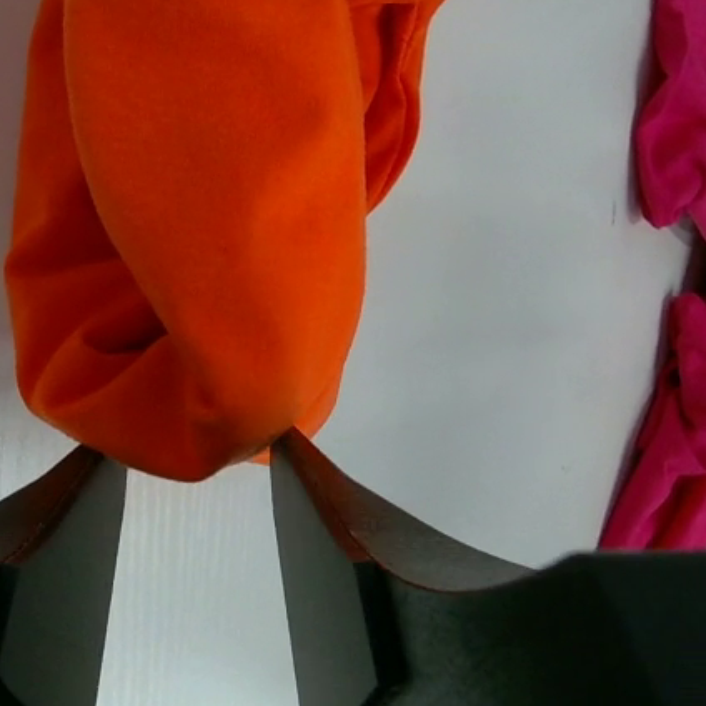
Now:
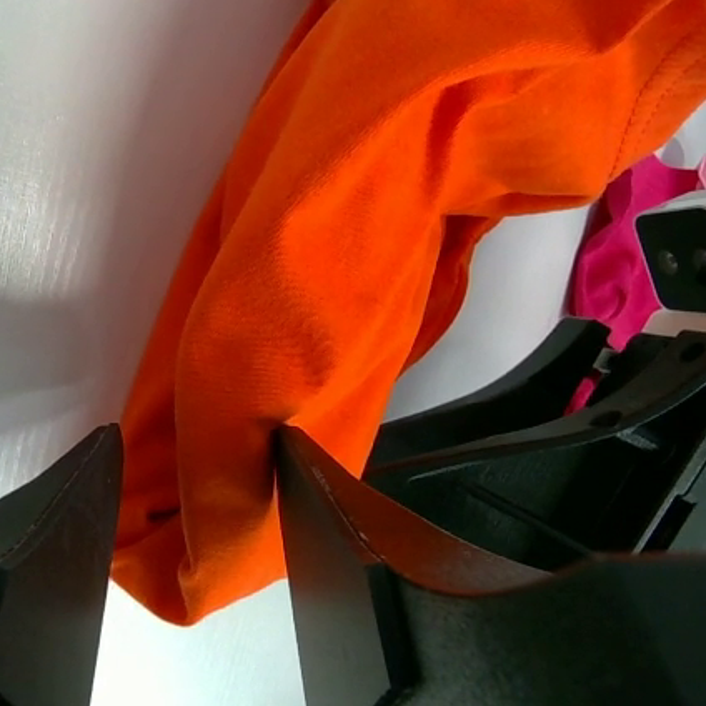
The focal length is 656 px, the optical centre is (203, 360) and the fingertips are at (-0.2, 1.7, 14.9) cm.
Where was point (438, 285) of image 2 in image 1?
[383, 107]
